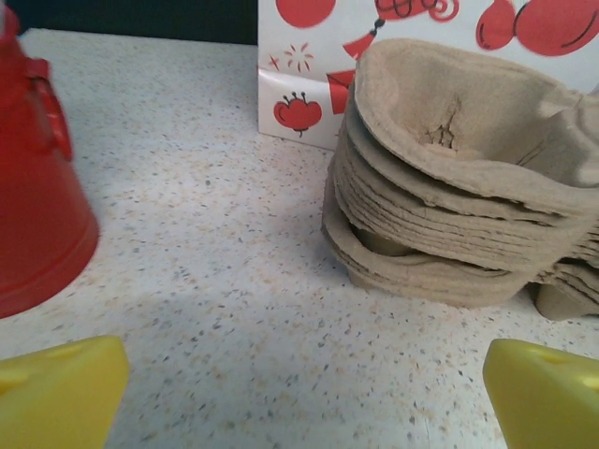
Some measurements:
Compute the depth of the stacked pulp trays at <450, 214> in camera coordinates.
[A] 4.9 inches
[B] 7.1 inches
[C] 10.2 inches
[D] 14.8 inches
A
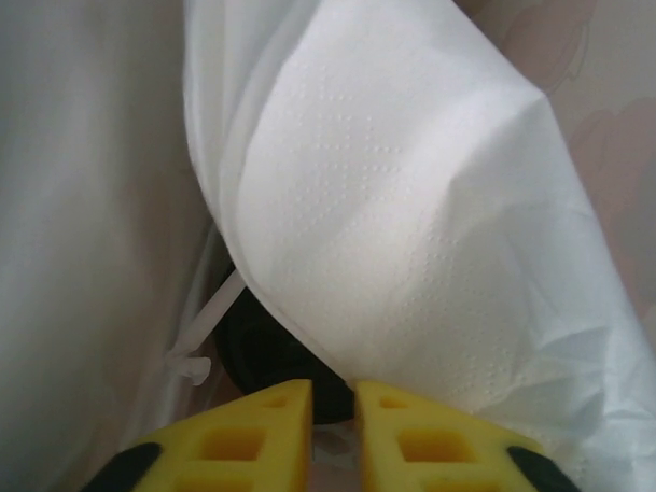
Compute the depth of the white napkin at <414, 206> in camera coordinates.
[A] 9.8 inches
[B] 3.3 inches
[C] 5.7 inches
B
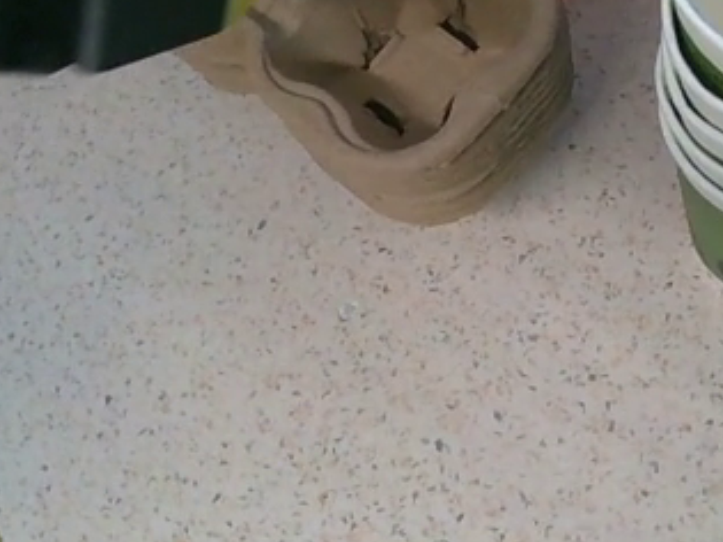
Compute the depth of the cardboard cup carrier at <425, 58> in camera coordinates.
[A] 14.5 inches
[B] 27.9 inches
A
